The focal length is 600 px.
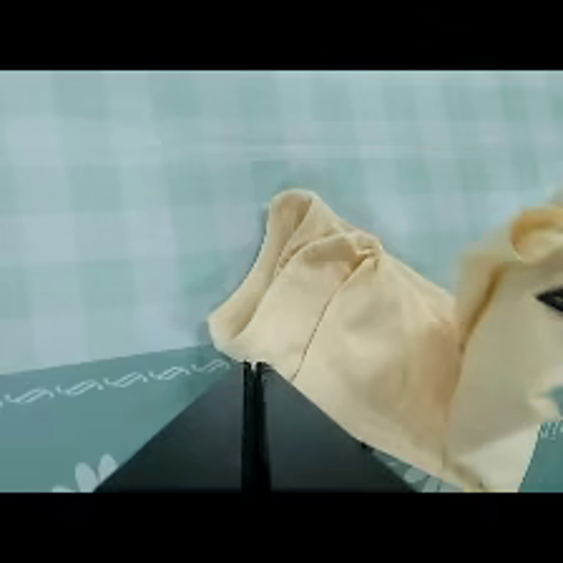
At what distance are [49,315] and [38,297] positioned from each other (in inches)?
0.58

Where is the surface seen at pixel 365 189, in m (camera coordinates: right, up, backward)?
(0.097, 0.095, -0.565)

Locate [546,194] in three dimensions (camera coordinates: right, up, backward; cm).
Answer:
(30.7, 10.5, -65.3)

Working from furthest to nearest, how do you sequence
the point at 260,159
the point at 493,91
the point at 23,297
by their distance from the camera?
1. the point at 493,91
2. the point at 260,159
3. the point at 23,297

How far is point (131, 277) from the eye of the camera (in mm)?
468

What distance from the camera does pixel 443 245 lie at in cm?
59.4

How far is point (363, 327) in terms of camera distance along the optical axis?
1.739 feet

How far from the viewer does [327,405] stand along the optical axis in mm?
509

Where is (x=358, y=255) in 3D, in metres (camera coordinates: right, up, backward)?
(0.085, 0.032, -0.537)

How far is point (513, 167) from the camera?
0.642m

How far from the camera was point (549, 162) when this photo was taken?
661 mm

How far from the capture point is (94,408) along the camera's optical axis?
44.3 cm

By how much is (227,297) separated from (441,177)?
0.261 m

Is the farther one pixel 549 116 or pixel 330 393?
pixel 549 116

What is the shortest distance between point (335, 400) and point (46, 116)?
1.061 ft

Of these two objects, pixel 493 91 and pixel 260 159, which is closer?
pixel 260 159

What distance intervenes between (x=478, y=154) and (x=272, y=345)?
31.1 cm

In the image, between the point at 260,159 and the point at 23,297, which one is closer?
the point at 23,297

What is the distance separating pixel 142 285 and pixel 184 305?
0.123ft

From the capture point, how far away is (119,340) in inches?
18.01

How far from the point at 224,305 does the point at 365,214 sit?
16.5 centimetres

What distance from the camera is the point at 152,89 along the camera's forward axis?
1.619ft

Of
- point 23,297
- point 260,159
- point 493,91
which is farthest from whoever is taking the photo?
point 493,91
